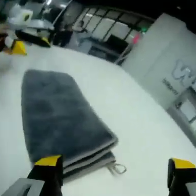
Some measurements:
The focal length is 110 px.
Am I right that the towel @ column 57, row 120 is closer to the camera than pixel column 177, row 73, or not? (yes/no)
Yes.
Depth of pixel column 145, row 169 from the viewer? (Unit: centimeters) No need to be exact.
Around 24 centimeters.
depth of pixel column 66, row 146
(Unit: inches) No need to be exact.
Around 7 inches.
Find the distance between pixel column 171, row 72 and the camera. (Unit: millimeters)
Around 2205 millimeters.
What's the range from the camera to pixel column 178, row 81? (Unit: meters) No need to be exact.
Around 2.09 meters.
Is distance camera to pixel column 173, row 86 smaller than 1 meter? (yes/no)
No.
